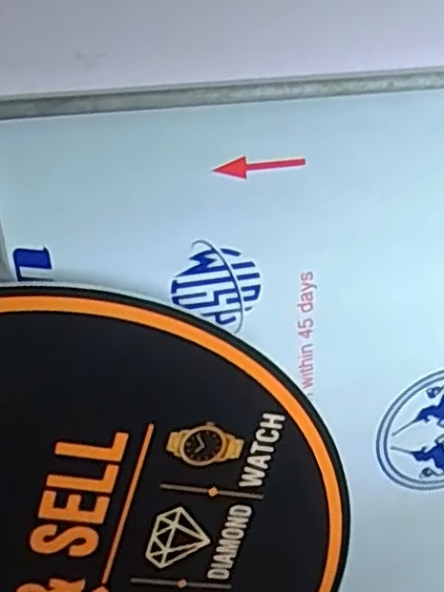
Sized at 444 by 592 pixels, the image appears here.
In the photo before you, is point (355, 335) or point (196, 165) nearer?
point (196, 165)

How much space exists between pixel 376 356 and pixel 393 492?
28.9 cm

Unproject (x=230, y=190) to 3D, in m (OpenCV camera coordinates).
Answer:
(0.012, -0.137, 0.879)

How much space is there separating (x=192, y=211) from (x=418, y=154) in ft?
1.028

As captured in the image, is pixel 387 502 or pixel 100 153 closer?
pixel 100 153

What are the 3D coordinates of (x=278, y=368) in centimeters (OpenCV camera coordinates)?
(8.3, 10.3, 100.5)

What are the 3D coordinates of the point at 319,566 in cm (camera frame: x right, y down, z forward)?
(15.6, 42.5, 111.4)

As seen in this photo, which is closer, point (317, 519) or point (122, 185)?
point (122, 185)

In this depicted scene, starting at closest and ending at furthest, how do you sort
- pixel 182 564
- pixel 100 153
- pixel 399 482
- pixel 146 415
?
pixel 100 153 < pixel 146 415 < pixel 182 564 < pixel 399 482

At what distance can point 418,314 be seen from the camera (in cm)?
103.4

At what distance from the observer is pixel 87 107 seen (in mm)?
770

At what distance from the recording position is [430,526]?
49.16 inches

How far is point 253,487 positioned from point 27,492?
30.3cm

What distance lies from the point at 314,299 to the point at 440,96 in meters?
0.330

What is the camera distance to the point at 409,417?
112.1 cm

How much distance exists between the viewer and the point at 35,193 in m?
0.824

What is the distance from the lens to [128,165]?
829mm

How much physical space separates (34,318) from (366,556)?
2.484 feet

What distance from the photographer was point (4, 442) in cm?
92.8

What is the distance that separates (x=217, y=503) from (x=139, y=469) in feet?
0.413

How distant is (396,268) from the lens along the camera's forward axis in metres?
0.990

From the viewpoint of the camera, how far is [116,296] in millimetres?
859

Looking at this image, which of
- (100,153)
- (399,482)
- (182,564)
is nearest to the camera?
(100,153)
